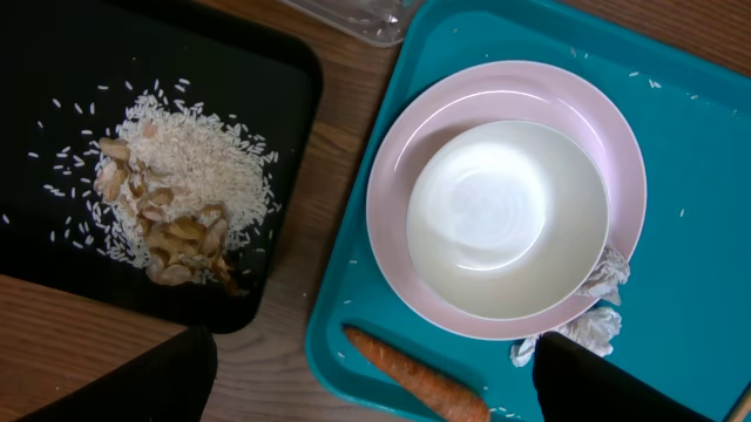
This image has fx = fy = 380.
The teal tray at (682, 344) is where the plate at (514, 89) has to end up. Which way does it move, left or right?
Right.
Which direction, right or left, takes the gripper closer to the bowl at (507, 209)?
Right.
From the teal tray at (682, 344), which vertical direction in the image leads to the plate at (514, 89)? Say up or down.
Up.
Will moving the gripper forward by 3in overshoot the bowl at (507, 209) at the fingertips? True or false?
False.
The bowl at (507, 209) is the goal: which vertical direction on screen gets the white tissue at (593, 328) there?
Up.
In this photo, is the white tissue on the right or the left side of the gripper?
Right.
